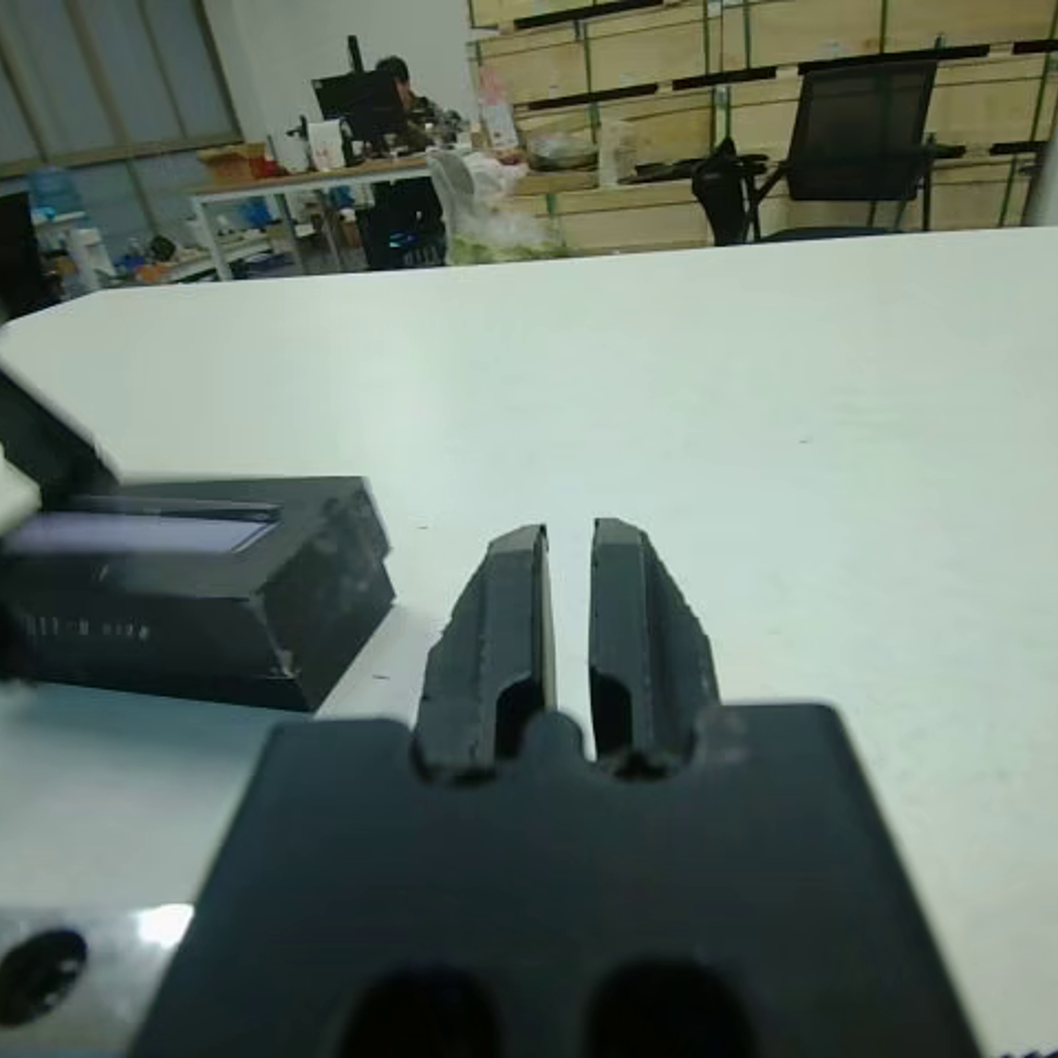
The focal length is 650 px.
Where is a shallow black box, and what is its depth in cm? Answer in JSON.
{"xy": [256, 622], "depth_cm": 15.0}
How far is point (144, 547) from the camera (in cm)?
17.0
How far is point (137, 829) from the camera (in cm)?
14.3
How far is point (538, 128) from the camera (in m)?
2.751
